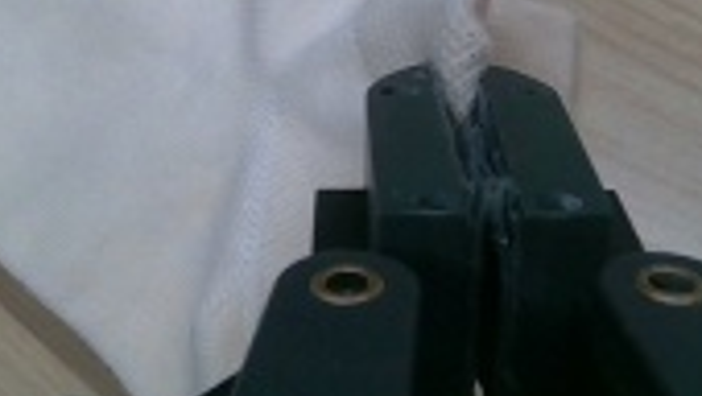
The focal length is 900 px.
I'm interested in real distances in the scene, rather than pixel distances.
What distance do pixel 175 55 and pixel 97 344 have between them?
0.047 metres

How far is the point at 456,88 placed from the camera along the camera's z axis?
0.103 metres

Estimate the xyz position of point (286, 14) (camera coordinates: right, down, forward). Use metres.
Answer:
(-0.010, -0.028, 0.134)

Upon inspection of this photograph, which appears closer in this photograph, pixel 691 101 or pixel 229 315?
pixel 229 315

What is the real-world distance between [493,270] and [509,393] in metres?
0.011

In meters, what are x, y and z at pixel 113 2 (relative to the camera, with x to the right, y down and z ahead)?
(-0.041, -0.034, 0.153)

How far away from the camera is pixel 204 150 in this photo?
14.0 cm

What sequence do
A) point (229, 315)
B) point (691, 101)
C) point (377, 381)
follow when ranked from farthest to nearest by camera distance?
point (691, 101) > point (229, 315) > point (377, 381)

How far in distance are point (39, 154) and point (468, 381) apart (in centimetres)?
10.0

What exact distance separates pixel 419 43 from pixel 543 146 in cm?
3.5

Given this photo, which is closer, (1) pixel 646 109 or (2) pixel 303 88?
(2) pixel 303 88

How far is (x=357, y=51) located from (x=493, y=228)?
5.3 cm

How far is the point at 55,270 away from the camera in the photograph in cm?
15.4

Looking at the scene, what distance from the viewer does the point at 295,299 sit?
0.229 ft

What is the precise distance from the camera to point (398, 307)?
6.9 cm

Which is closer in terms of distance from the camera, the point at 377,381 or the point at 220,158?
the point at 377,381

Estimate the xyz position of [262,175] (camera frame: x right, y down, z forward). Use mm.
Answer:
(-13, -4, 131)

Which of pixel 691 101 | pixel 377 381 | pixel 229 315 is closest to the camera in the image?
pixel 377 381

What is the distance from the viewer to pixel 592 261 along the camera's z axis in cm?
7.6

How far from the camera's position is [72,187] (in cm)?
15.1

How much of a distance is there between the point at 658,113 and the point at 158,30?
8.6 cm

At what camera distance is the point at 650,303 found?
6.9 centimetres

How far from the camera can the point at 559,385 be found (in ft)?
0.258
